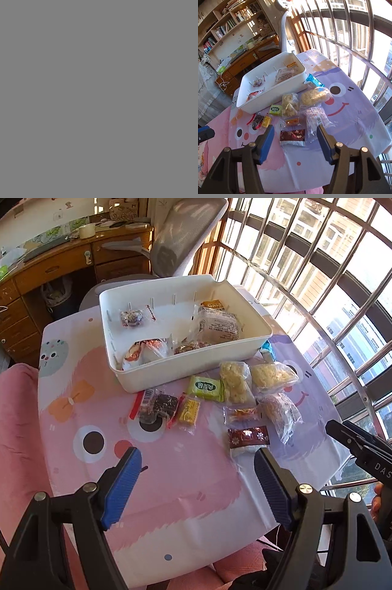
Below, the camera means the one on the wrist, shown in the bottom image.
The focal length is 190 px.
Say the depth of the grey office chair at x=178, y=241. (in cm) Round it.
57 centimetres

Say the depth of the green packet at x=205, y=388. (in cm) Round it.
35 centimetres

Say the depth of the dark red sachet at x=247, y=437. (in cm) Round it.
31 centimetres

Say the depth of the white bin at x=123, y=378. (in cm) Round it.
27 centimetres

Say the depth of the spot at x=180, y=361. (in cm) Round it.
30 centimetres

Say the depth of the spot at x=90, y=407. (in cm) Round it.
31 centimetres

